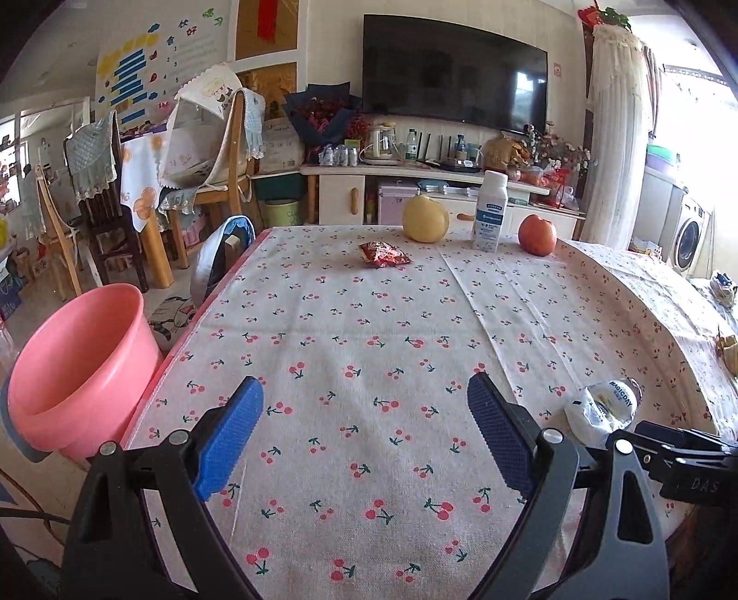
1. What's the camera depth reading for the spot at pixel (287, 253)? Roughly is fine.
~17 in
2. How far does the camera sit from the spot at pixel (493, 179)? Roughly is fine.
~15 in
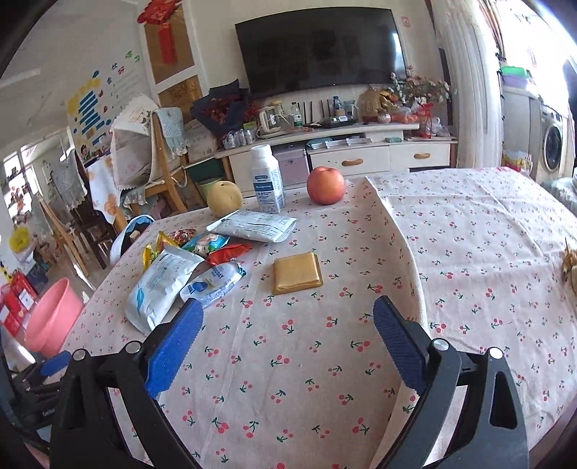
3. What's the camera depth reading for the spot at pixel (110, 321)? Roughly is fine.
~10 in
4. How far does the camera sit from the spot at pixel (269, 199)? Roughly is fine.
~17 in
